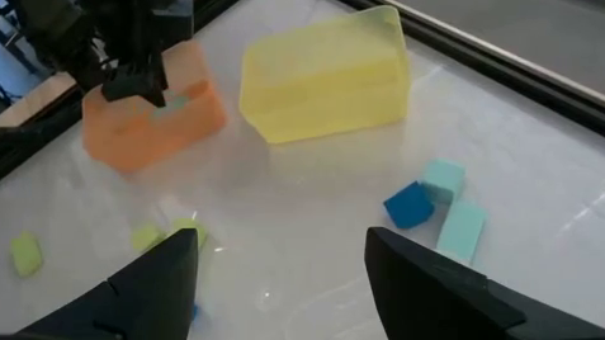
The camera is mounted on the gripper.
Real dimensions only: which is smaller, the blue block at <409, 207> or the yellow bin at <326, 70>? blue block
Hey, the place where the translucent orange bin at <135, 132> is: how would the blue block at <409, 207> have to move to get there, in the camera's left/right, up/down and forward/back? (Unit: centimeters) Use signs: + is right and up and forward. -29.1, 8.5, 12.8
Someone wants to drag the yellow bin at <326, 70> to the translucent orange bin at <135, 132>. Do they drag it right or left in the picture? left
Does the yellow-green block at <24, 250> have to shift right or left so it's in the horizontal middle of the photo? right
